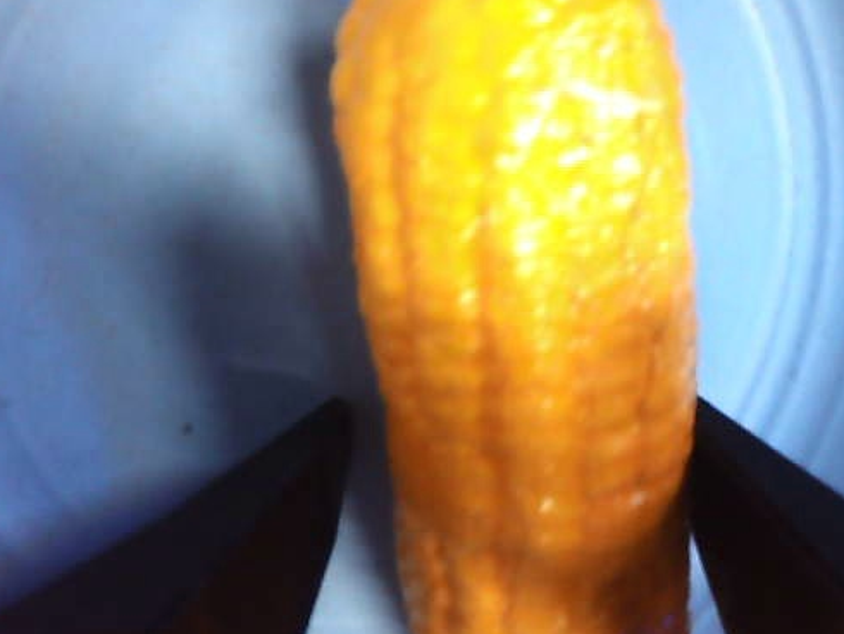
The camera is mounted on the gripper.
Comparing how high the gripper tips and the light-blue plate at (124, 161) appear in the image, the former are lower.
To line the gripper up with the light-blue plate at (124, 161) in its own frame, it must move 4.0 cm up.
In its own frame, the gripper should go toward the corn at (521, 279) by 0.0 cm left and 3.5 cm up.
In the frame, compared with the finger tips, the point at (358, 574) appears lower.
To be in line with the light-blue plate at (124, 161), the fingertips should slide 5.8 cm left.
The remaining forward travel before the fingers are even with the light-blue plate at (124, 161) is 0.6 cm.
